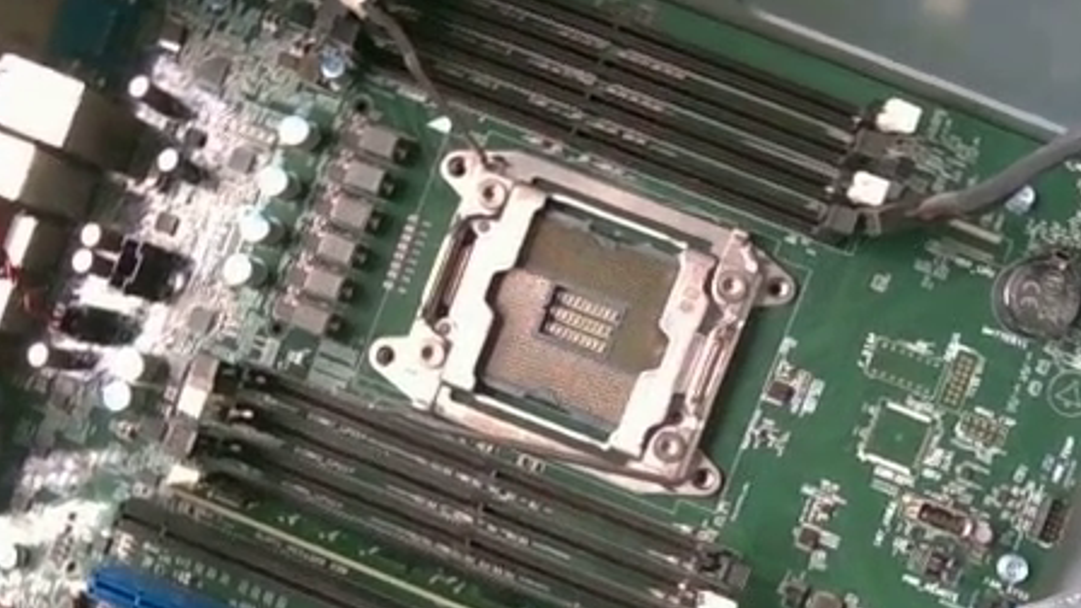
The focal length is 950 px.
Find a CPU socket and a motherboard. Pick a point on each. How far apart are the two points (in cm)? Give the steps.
CPU socket: at (587, 307), depth ≈ 26.2 cm
Motherboard: at (495, 375), depth ≈ 26.3 cm
Gap in the image plane ≈ 3.1 cm
Depth gap = 26.3 − 26.2 = 0.1 cm
Straight-line distance = √(gap in the image plane² + depth gap²) = √(3.1² + 0.1²) = 3.1 cm
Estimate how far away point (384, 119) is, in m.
0.266
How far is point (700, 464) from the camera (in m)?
0.261
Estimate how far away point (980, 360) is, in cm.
25.9
